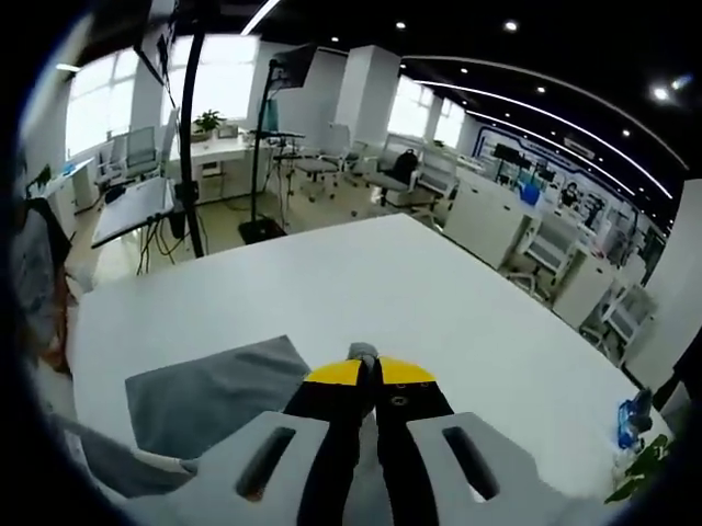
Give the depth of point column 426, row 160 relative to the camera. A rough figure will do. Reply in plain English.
Somewhere near 2.5 m.
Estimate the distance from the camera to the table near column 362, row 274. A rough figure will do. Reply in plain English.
The table near column 362, row 274 sits about 0.6 m away.
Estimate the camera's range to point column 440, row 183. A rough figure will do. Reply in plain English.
Maybe 2.5 m.
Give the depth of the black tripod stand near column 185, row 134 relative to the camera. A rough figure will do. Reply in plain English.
The black tripod stand near column 185, row 134 sits about 0.5 m away.
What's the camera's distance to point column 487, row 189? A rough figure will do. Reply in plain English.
The camera is 2.3 m from point column 487, row 189.
